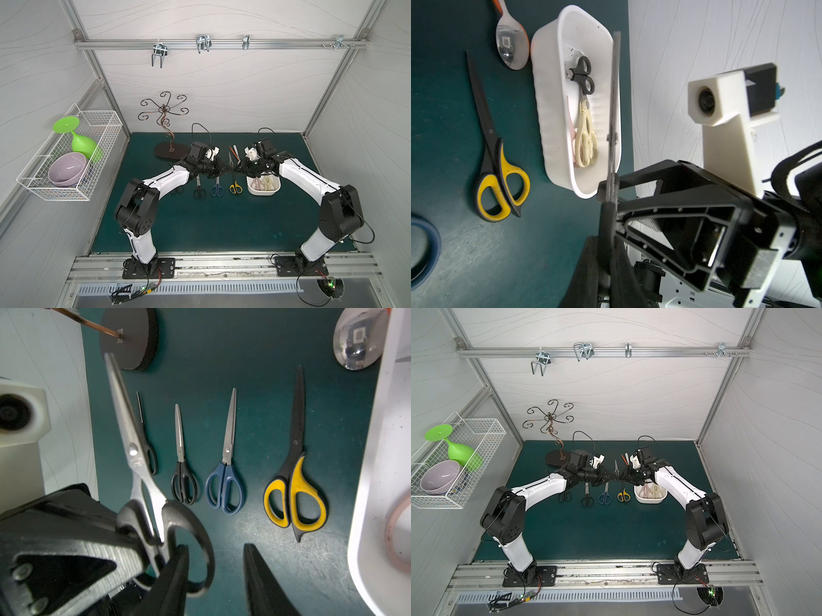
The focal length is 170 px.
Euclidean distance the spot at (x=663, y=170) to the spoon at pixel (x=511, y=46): 211 mm
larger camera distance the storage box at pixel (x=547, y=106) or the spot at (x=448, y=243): The storage box at pixel (x=547, y=106)
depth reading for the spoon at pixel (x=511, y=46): 188 mm
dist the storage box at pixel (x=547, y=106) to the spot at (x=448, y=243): 162 mm
